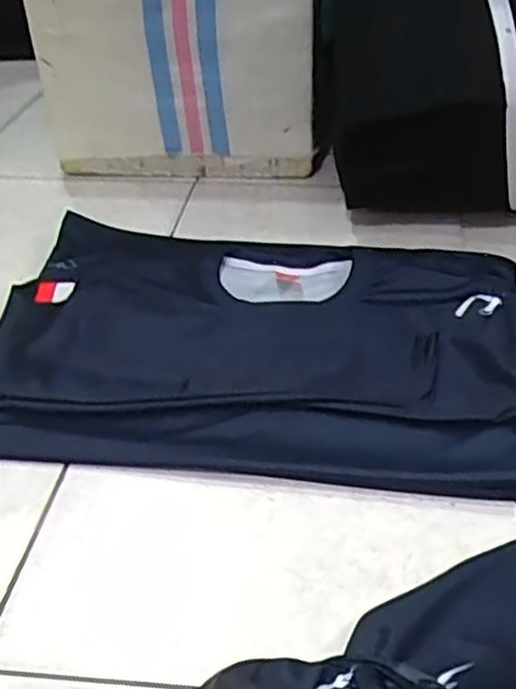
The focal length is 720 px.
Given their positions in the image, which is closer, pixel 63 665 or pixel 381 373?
pixel 63 665

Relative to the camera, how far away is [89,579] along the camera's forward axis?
0.56 m

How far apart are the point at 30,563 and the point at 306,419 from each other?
0.26 metres

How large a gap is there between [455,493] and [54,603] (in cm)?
33.5

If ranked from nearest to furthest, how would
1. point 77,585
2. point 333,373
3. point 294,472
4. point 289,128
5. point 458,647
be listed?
point 458,647
point 77,585
point 294,472
point 333,373
point 289,128

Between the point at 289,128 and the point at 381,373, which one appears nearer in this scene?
the point at 381,373

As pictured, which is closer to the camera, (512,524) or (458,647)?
(458,647)

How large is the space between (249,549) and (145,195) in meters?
0.64

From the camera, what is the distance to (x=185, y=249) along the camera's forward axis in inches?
35.71

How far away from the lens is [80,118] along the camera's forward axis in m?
1.06

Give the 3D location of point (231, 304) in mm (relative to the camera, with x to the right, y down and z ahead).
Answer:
(-30, -45, 811)

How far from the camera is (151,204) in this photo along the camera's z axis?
1.04 metres

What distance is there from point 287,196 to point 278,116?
114mm

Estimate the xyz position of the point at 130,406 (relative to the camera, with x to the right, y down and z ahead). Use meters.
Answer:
(-0.121, 0.059, 0.688)

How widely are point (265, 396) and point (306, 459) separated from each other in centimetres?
8.1

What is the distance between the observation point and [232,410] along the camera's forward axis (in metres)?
0.68

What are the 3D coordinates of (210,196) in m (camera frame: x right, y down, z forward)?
(-0.068, -0.215, 1.055)

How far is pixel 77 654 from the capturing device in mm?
509

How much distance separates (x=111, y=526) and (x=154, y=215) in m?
0.52

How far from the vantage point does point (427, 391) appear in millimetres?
664

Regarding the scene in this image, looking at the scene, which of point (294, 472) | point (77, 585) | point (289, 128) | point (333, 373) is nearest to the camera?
point (77, 585)

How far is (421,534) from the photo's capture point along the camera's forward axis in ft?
1.91

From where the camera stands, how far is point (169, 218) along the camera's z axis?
39.92 inches
